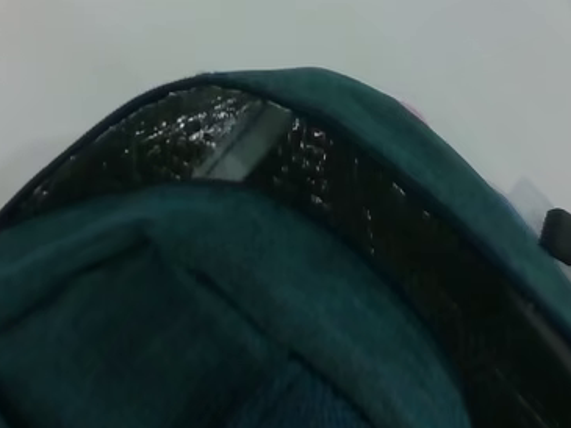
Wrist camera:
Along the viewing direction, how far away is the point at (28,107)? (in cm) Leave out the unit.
39.8
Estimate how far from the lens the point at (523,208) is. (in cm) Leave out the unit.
62.7
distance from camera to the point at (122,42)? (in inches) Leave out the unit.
17.9
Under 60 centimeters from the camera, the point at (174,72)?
Yes
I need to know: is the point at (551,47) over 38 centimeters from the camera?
Yes
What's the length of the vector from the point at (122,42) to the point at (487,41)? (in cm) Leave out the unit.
35.2
